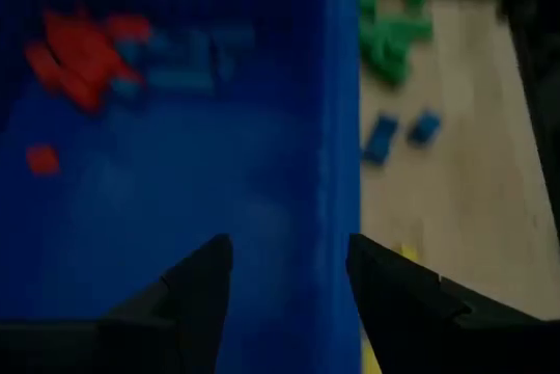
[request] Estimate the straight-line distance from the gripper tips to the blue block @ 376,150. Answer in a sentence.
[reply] The blue block @ 376,150 is located 35.1 centimeters from the end effector's fingertips.
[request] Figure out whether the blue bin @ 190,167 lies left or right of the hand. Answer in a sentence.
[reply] To bring the tool in line with the blue bin, nudge it left.
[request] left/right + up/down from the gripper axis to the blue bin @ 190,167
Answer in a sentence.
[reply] The in-plane displacement from the gripper axis to the blue bin @ 190,167 amounts to 10.1 centimeters left and 6.5 centimeters down.
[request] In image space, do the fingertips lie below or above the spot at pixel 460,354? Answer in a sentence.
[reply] In the image, the fingertips are above the spot at pixel 460,354.
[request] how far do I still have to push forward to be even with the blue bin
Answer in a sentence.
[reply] The approach-axis offset between the TCP and the blue bin is 31.4 centimeters.
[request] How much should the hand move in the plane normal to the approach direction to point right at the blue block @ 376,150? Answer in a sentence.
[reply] In the gripper's frame, pointing the fingers straight at the blue block @ 376,150 calls for a shift of 13.6 centimeters right and 4.3 centimeters down.
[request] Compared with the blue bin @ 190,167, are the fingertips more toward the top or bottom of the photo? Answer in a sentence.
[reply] The fingertips are nearer the bottom of the photo than the blue bin @ 190,167.
